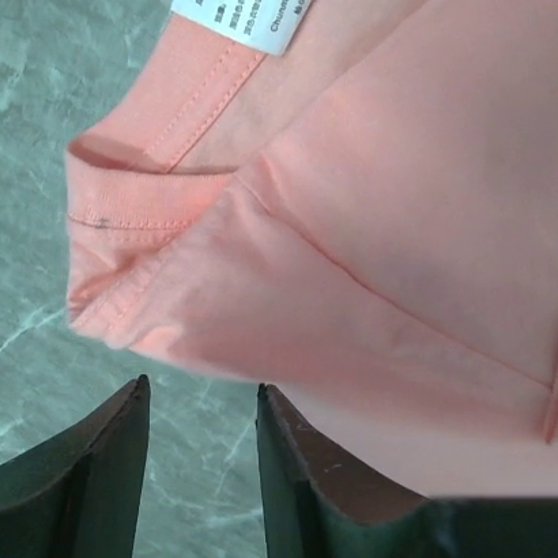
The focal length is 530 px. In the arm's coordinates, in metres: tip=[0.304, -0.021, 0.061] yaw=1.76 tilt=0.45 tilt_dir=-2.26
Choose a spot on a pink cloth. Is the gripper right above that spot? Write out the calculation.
Pink cloth: at (394, 221)
Where the gripper would land: (248, 315)
Gap right in the image ≈ 0.043 m
Gap up in the image ≈ 0.039 m
Image right, in the arm's axes = (cos(yaw), sin(yaw)) = (cos(1.76), sin(1.76)) = (-0.188, 0.982)
Image up, in the arm's axes = (-sin(yaw), cos(yaw)) = (-0.982, -0.188)
Move = gap right × image right + gap up × image up = 0.043 × (-0.188, 0.982) + 0.039 × (-0.982, -0.188) = (-0.046, 0.035) m
Target = tip + move = (0.304, -0.021) + (-0.046, 0.035) = (0.258, 0.014) m
Distance to move = √((-0.046)² + 0.035²) = 0.058 m
Lined up (within 0.02 m)? 0.058 ≥ 0.02, so no
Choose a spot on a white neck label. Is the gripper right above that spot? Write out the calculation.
White neck label: at (263, 26)
Where the gripper would land: (248, 315)
Gap right in the image ≈ 0.001 m
Gap up in the image ≈ 0.089 m
Image right, in the arm's axes = (cos(yaw), sin(yaw)) = (cos(1.76), sin(1.76)) = (-0.188, 0.982)
Image up, in the arm's axes = (-sin(yaw), cos(yaw)) = (-0.982, -0.188)
Move = gap right × image right + gap up × image up = 0.001 × (-0.188, 0.982) + 0.089 × (-0.982, -0.188) = (-0.088, -0.016) m
Target = tip + move = (0.304, -0.021) + (-0.088, -0.016) = (0.216, -0.037) m
Distance to move = √((-0.088)² + (-0.016)²) = 0.089 m
Lined up (within 0.02 m)? 0.089 ≥ 0.02, so no
